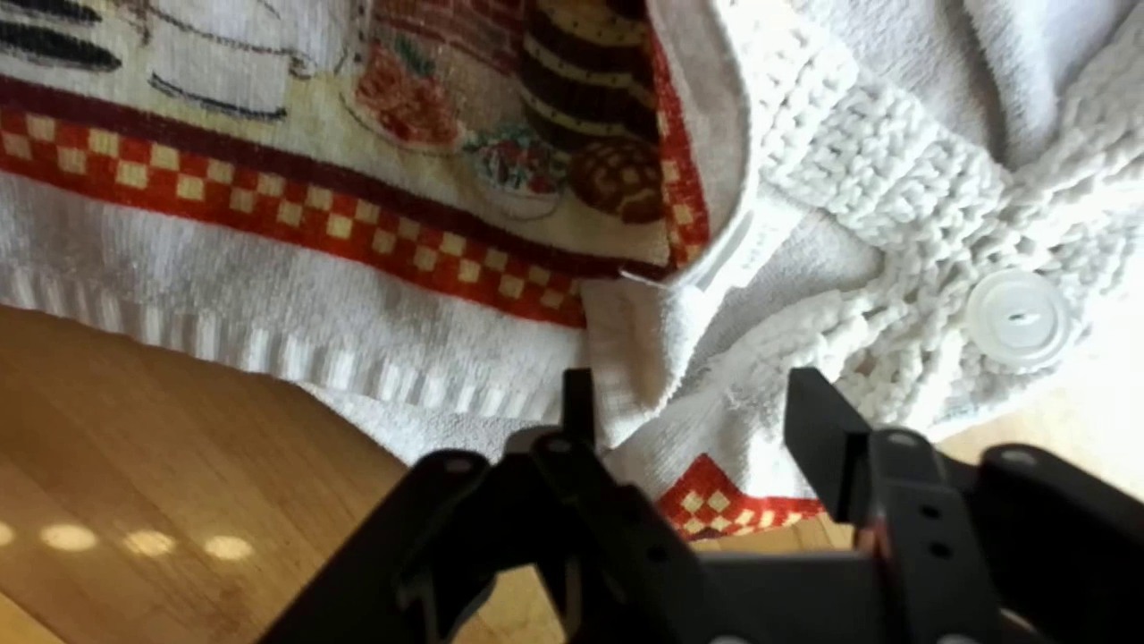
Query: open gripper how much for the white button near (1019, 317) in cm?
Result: 3.8 centimetres, roughly.
